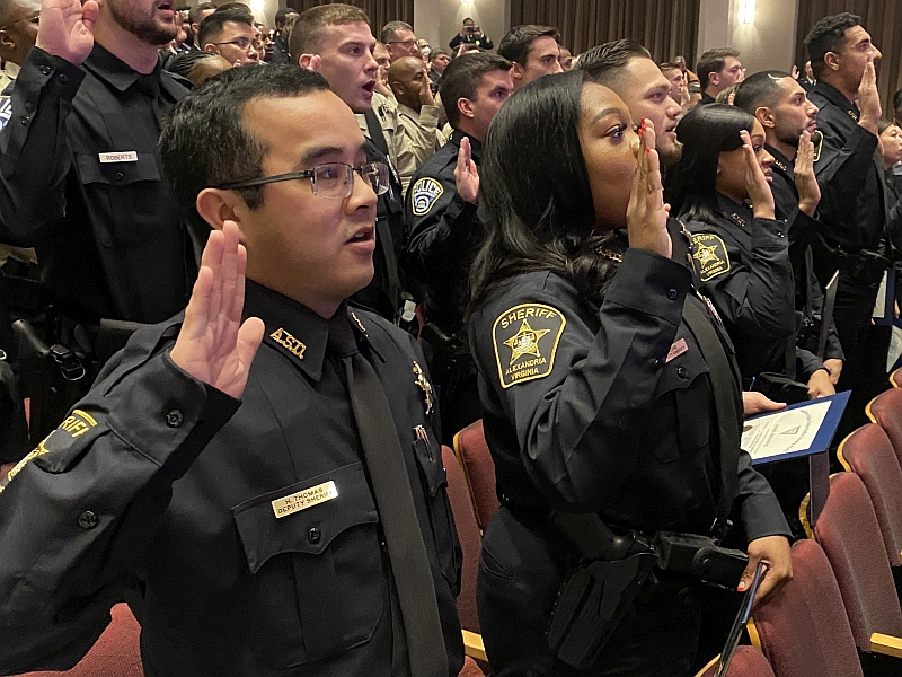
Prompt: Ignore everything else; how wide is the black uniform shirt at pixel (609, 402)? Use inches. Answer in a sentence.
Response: The estimated width of the black uniform shirt at pixel (609, 402) is 16.5 inches.

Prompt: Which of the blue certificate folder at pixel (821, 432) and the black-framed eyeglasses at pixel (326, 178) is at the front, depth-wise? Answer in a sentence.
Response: Checking the blue certificate folder at pixel (821, 432) against the black-framed eyeglasses at pixel (326, 178), the one with less depth is the black-framed eyeglasses.

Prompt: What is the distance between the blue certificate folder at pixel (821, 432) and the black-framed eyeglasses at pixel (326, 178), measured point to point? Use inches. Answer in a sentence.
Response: The vector from the blue certificate folder at pixel (821, 432) to the black-framed eyeglasses at pixel (326, 178) has a length of 33.0 inches.

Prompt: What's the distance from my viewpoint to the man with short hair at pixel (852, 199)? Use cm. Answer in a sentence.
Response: The camera is separated from the man with short hair at pixel (852, 199) by 373.1 centimetres.

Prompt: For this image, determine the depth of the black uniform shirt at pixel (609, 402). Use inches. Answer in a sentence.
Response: The depth of the black uniform shirt at pixel (609, 402) is 65.4 inches.

